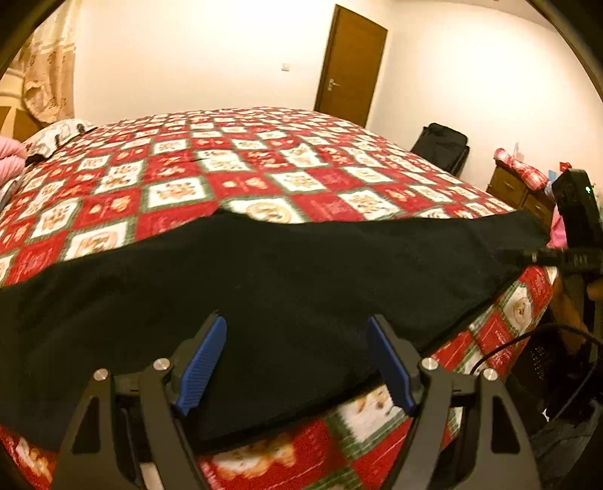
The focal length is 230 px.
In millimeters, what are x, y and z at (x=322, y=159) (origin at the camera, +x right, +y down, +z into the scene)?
(64, -219, 480)

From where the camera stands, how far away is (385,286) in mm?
187

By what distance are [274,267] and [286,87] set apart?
2.54 m

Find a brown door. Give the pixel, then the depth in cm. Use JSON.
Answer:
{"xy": [351, 64], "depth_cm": 198.1}

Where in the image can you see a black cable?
(504, 346)

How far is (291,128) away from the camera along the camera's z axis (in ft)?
2.38

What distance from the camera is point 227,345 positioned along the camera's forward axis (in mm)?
119

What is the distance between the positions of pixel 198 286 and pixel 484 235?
40.4 centimetres

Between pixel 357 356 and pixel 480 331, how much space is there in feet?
0.56

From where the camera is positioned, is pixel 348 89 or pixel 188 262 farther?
pixel 348 89

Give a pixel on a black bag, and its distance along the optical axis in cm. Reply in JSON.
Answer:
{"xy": [441, 147], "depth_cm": 182.6}

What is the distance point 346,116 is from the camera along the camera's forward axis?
2.48m

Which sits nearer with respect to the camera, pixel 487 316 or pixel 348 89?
pixel 487 316

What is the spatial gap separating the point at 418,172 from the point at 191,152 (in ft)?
2.00

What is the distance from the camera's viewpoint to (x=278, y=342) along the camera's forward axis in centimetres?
12.9

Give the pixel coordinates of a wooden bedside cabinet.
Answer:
(520,189)

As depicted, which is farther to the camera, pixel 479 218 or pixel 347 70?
pixel 347 70

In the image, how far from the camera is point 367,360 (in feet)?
0.43

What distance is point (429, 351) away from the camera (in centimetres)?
15.8

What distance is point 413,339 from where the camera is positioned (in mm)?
157

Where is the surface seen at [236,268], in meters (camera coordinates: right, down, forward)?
(-0.040, 0.008, 0.159)
